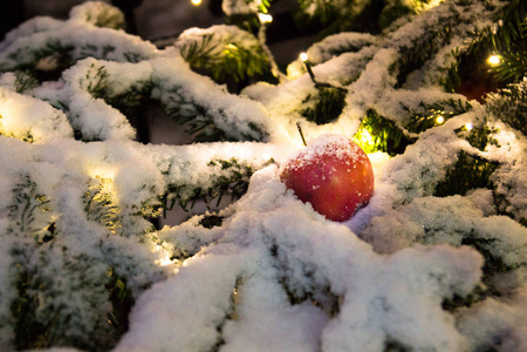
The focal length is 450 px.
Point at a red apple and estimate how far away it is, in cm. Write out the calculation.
Position in the image: (330, 176)
Opposite edges: (288, 161), (372, 193)
Apparent size = sqrt((372 - 288)^2 + (193 - 161)^2) = 90 px
Real size ≈ 7.0 cm
Distance from the camera = focal length * real size / apparent size = 450 * 7.0 / 90 = 35.0 cm
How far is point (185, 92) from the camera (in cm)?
42.7
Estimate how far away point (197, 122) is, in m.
0.432
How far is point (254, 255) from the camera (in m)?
0.293
